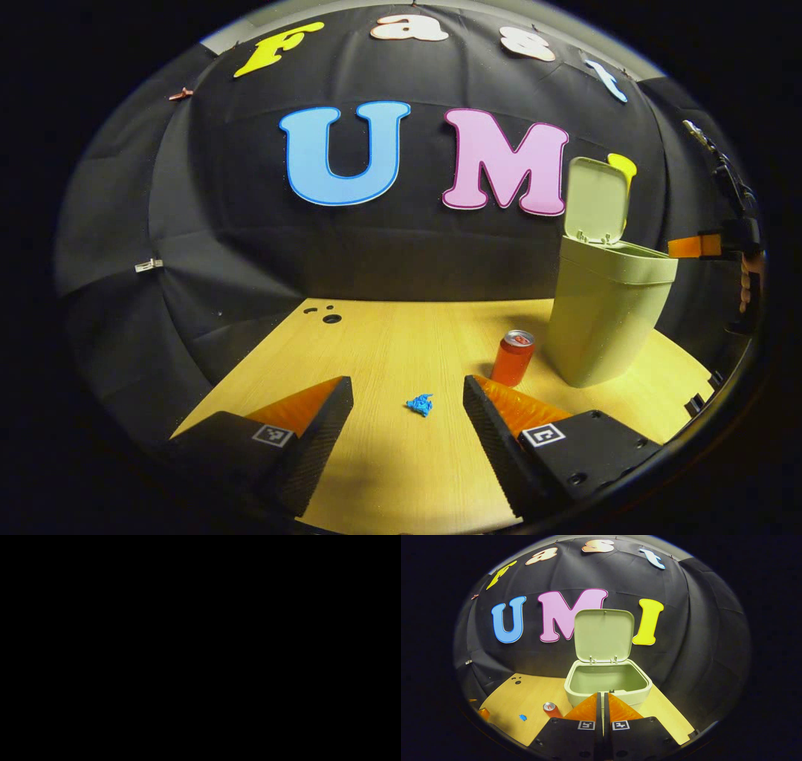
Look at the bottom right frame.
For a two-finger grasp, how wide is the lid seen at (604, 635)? 18.9 centimetres
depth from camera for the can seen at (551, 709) 27.1 centimetres
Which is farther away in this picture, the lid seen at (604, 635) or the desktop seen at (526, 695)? the desktop
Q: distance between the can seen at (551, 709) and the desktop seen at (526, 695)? 31.6 centimetres
